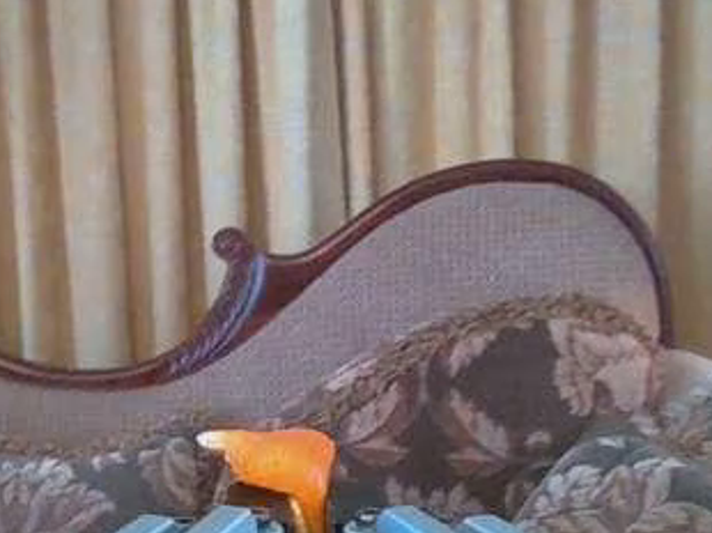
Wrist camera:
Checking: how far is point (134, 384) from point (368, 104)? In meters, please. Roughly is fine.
Around 0.9 metres.
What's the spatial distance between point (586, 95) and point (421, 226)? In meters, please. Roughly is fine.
Around 0.8 metres.
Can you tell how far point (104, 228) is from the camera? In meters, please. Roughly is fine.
Around 2.2 metres.
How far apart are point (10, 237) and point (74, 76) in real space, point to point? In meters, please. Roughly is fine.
Around 0.4 metres.
